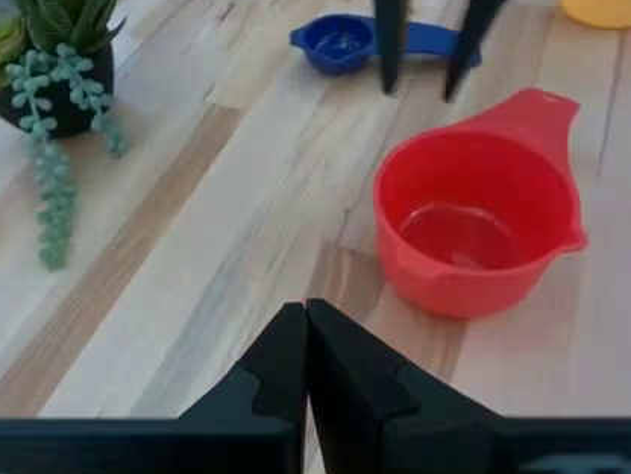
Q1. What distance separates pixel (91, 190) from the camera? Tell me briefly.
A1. Estimated at 31.3 cm.

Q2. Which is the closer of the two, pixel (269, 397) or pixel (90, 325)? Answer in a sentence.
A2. The nearer one is pixel (269, 397).

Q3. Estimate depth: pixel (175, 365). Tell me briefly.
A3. Estimated at 24.2 cm.

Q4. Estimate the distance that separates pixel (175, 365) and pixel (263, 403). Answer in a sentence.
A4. It's about 19.7 cm.

